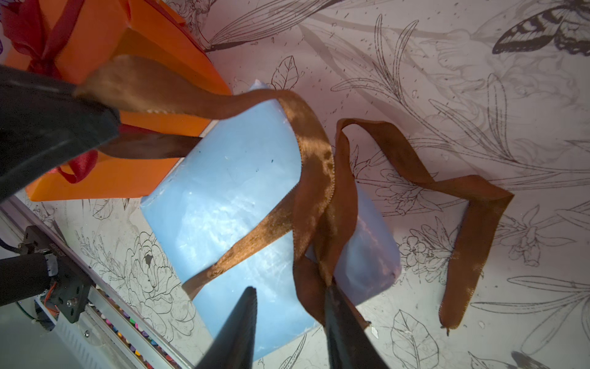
Question: Based on this photo, what's the distance between the table at column 424, row 224 and the orange gift box at column 105, row 38, in m?
Answer: Approximately 0.272 m.

Question: Note to self: check how much farther the surface at column 174, row 281 is from the camera than the table at column 424, row 224. Answer in m.
Answer: By about 0.094 m.

Question: how far the surface at column 65, row 215 from the surface at column 174, row 281
Answer in m.
Answer: The distance is about 0.268 m.

